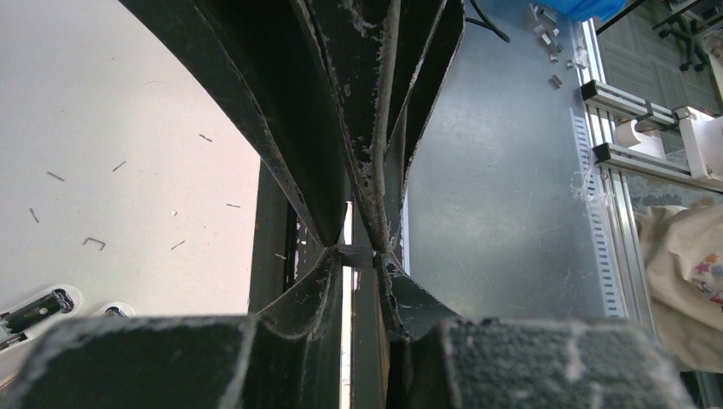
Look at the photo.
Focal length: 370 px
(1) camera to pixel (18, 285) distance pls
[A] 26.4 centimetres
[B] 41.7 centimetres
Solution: [A] 26.4 centimetres
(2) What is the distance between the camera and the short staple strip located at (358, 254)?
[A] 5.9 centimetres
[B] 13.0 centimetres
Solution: [B] 13.0 centimetres
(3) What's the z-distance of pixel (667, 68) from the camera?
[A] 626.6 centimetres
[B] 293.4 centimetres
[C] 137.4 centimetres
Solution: [B] 293.4 centimetres
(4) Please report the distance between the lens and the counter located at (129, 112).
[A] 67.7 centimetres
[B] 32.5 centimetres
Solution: [B] 32.5 centimetres
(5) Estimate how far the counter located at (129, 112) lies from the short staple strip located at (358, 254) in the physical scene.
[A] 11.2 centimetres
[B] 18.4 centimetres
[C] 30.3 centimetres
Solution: [C] 30.3 centimetres
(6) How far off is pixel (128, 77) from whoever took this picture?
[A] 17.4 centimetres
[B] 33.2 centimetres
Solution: [B] 33.2 centimetres
